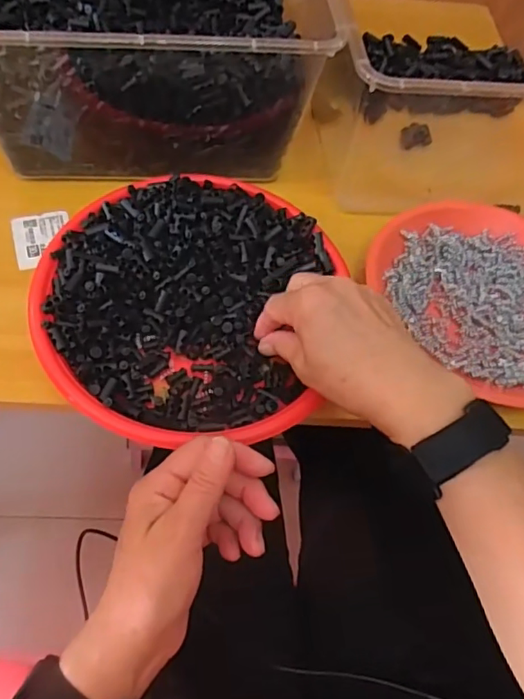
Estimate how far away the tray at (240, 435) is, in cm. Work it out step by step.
Opposite edges: (32, 274), (350, 274)
Physical size ~ 24.2 cm
Size in pixels = 350 - 32 = 318 px
Focal length ~ 540 px
Distance from the camera = focal length * physical size / size in pixels = 540 * 24.2 / 318 = 41.1 cm
